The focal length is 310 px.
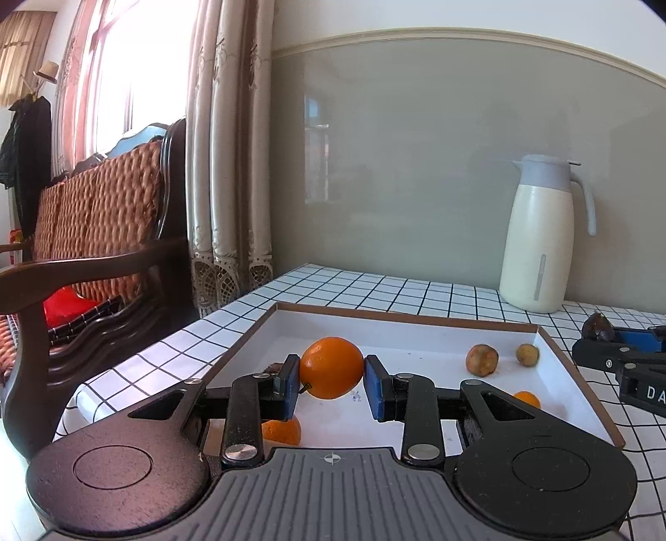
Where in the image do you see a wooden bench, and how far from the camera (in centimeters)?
(96, 233), 84.9 centimeters

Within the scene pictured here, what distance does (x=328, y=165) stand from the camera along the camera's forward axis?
68.0 cm

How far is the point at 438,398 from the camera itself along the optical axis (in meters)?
0.094

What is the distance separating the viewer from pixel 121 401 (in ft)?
0.820

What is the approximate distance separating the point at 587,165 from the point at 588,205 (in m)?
0.137

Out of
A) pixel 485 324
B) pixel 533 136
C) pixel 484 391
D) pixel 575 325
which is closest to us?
pixel 484 391

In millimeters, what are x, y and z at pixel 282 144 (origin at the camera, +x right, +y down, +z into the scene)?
(-124, -356, 707)

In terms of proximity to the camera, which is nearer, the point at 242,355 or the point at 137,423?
the point at 137,423

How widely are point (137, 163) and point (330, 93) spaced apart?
590 mm

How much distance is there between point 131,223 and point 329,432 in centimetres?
81.5

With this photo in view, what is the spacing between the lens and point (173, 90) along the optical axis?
35.95 inches

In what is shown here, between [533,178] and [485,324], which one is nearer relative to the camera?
[485,324]

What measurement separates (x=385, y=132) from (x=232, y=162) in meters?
0.344

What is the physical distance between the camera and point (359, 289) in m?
0.588

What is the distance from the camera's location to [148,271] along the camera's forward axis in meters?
0.711

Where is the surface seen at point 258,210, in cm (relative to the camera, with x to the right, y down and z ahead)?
(-17.2, -17.9, 69.3)

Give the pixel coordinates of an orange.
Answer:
(332, 366)

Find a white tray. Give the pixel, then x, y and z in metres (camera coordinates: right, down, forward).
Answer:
[558,375], at (0.239, 0.092, 0.258)

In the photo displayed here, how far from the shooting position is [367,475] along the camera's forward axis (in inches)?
2.12

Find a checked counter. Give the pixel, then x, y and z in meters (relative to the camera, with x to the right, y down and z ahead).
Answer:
(375, 287), at (0.081, -0.001, 0.597)

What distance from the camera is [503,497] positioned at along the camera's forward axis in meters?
0.042
